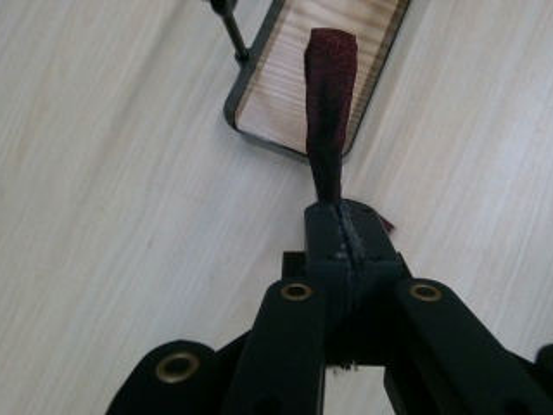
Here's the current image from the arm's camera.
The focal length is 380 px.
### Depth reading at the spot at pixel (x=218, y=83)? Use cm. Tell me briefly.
Approximately 31.3 cm.

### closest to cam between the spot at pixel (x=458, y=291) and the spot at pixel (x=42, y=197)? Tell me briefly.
Looks like the spot at pixel (x=458, y=291).

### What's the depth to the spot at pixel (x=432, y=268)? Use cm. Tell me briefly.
Depth: 26.8 cm.

